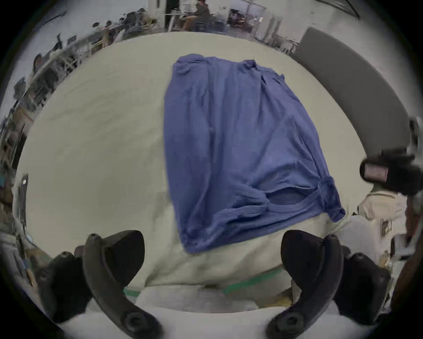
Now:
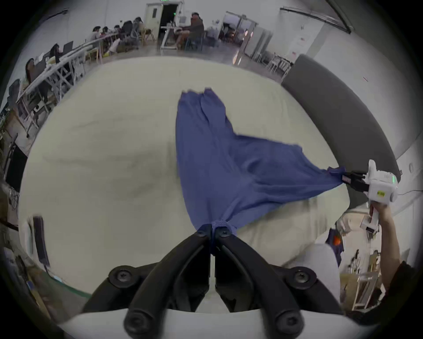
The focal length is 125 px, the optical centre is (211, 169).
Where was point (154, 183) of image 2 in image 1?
[124, 111]
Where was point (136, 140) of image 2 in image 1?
[120, 82]
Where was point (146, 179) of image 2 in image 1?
[117, 109]
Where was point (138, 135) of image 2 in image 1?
[123, 79]
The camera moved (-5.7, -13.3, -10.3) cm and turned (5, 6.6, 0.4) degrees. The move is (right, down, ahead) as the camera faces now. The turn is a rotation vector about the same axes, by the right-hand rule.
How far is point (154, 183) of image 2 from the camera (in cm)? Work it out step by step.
Same point in image 1: (124, 111)
Lens distortion: too large to triangulate
Depth ~ 28.6 cm
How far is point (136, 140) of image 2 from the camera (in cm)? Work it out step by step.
Same point in image 1: (120, 82)
Lens distortion: too large to triangulate
Depth ~ 32.4 cm
